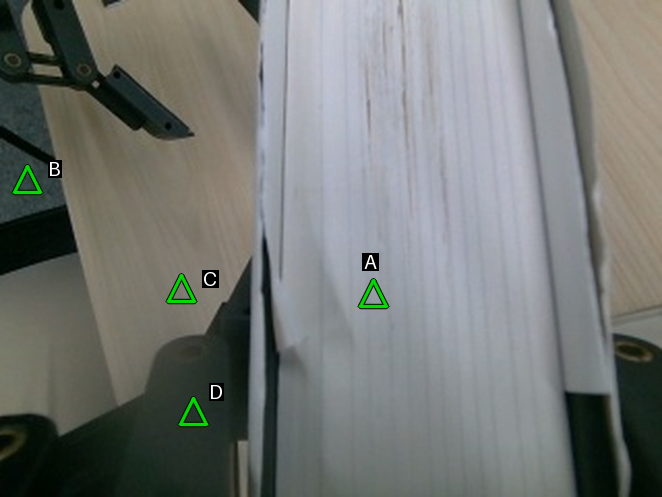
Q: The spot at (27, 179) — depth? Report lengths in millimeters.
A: 1059 millimeters
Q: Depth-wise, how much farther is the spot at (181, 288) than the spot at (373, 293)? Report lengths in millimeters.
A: 203 millimeters
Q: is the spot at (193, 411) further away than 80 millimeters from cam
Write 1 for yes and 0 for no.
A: 0
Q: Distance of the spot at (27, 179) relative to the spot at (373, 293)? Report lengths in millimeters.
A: 1234 millimeters
